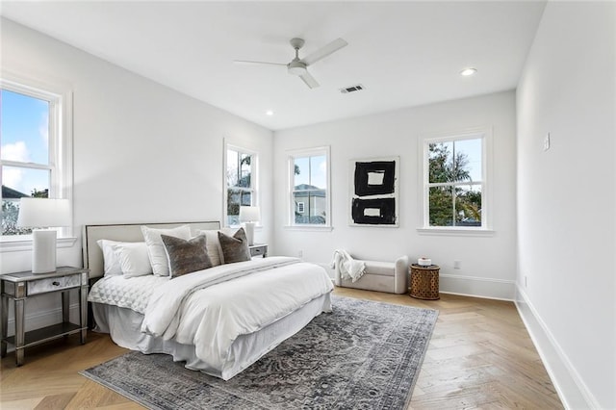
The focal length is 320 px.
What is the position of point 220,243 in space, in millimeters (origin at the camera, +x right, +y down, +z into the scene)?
(-955, 428, 3504)

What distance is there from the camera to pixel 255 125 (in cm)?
577

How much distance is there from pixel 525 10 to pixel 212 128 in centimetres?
396

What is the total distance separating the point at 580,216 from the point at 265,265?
2537mm

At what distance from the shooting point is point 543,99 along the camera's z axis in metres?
2.63

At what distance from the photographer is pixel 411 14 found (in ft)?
8.62

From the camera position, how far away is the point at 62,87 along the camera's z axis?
10.2 feet

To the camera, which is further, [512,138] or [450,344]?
[512,138]

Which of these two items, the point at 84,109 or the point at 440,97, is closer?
the point at 84,109

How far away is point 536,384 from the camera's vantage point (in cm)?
223

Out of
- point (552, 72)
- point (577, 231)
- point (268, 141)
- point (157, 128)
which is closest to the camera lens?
point (577, 231)

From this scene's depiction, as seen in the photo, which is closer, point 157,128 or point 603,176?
point 603,176

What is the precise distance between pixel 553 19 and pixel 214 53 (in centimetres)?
290

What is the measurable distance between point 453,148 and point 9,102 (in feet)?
17.1

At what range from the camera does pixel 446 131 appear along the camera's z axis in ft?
15.4

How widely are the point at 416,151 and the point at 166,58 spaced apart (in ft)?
11.8

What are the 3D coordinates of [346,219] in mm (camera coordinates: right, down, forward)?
(653, 256, 5484)

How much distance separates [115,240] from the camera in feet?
11.3

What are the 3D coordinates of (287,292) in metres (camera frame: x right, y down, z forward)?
(-0.19, 0.78, 2.87)

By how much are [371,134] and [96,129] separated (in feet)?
12.5

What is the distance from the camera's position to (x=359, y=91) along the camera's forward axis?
4285mm

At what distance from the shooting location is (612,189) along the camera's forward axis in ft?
4.59

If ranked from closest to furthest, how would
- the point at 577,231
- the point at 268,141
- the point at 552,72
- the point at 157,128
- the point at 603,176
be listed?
the point at 603,176, the point at 577,231, the point at 552,72, the point at 157,128, the point at 268,141
